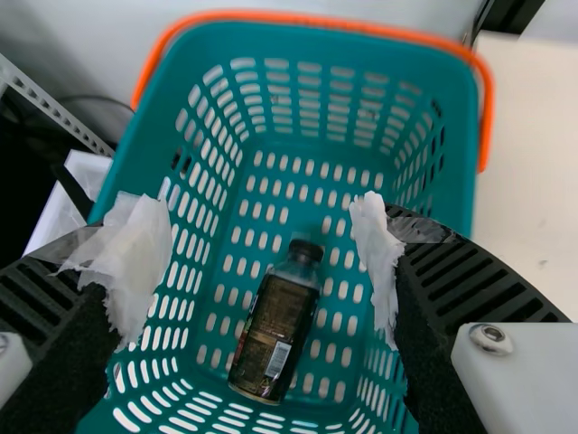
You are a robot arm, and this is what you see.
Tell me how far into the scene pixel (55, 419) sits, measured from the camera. The camera is 75 millimetres from pixel (55, 419).
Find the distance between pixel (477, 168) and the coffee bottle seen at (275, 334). roughly 232 millimetres
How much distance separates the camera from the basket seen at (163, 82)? The camera is 298 millimetres from the basket seen at (163, 82).
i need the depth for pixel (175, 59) I'd say 307 millimetres.
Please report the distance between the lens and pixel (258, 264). 445 millimetres, roughly.
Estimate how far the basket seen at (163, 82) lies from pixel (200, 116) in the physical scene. About 61 millimetres apart.
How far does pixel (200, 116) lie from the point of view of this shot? It's 355 millimetres away.
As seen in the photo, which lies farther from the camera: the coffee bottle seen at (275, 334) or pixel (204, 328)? Pixel (204, 328) is farther.
